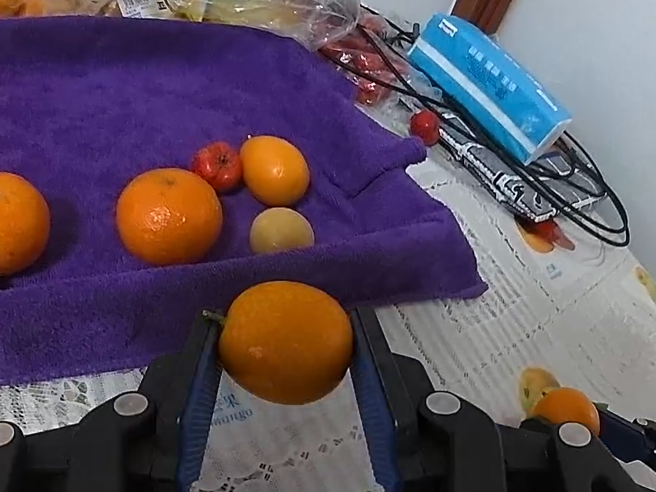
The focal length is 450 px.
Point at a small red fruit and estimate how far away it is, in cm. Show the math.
Location: (220, 164)
Endpoints: (200, 149), (240, 183)
Apparent span = sqrt((240 - 200)^2 + (183 - 149)^2) = 52 px
True span: about 2.5 cm
Distance from the camera = focal length * true span / apparent span = 450 * 2.5 / 52 = 21.6 cm
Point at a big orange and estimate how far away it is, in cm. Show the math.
Location: (168, 210)
Endpoints: (116, 220), (222, 212)
Apparent span = sqrt((222 - 116)^2 + (220 - 212)^2) = 106 px
True span: about 4.2 cm
Distance from the camera = focal length * true span / apparent span = 450 * 4.2 / 106 = 17.8 cm
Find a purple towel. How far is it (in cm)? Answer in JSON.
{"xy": [74, 105], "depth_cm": 23.9}
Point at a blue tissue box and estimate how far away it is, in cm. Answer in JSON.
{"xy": [452, 52], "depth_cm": 37.8}
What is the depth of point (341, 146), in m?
0.25
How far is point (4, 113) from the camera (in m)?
0.21
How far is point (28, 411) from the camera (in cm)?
12.3
